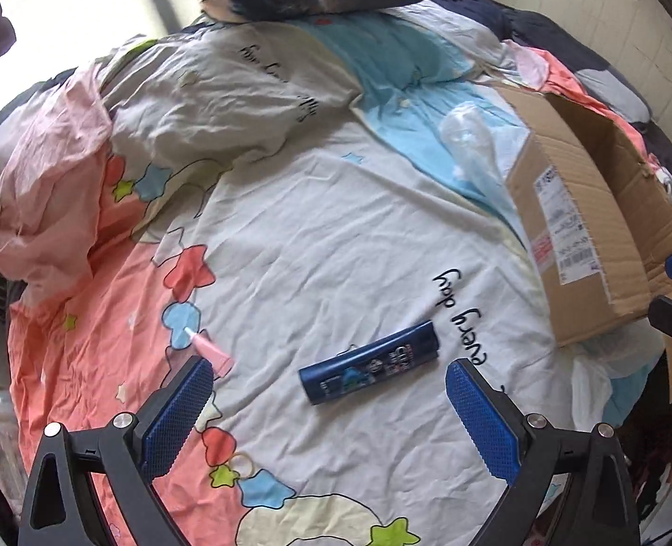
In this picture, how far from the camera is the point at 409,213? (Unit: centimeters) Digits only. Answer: 34.6
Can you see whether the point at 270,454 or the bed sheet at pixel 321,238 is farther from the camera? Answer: bed sheet at pixel 321,238
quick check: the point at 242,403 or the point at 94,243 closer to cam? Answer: point at 242,403
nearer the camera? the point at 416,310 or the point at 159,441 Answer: point at 159,441
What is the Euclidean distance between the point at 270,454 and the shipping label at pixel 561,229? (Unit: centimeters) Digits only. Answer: 39.5
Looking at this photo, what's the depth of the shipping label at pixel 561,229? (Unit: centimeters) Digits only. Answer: 24.5
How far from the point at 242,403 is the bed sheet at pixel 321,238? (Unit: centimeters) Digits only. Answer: 20.9
